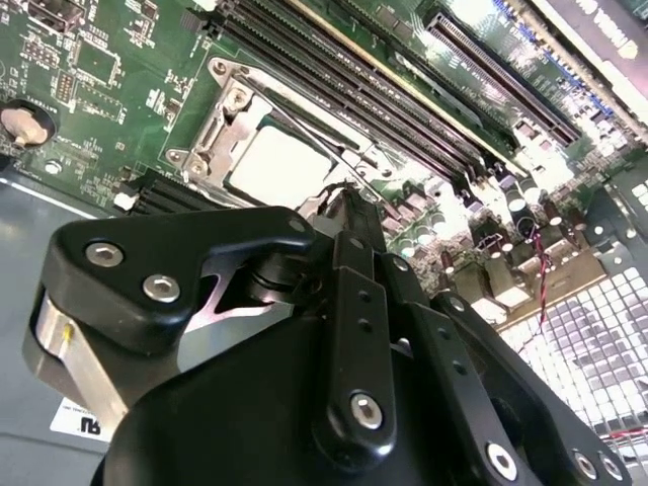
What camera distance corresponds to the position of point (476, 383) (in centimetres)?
8.2

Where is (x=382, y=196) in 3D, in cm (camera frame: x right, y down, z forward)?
(3.3, -2.4, 22.2)

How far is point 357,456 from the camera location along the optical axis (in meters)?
0.06

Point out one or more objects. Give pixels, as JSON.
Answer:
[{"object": "perforated panel", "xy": [596, 334]}]

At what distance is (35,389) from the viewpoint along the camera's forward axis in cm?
17.3

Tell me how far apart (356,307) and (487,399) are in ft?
0.10

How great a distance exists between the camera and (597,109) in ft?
0.59

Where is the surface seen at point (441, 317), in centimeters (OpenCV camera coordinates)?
(3.0, 1.9, 10.0)

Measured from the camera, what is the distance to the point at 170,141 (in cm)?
20.2

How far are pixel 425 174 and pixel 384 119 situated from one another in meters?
0.04

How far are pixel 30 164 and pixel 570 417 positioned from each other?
0.864 ft

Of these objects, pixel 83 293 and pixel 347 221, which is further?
pixel 347 221

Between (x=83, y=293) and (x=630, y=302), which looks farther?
(x=630, y=302)

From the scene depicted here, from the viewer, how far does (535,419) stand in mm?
90

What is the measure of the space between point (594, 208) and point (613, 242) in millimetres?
23

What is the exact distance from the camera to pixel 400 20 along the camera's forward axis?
0.16 m

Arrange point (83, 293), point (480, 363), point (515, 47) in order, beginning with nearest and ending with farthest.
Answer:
point (83, 293), point (480, 363), point (515, 47)

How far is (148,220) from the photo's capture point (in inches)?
3.48
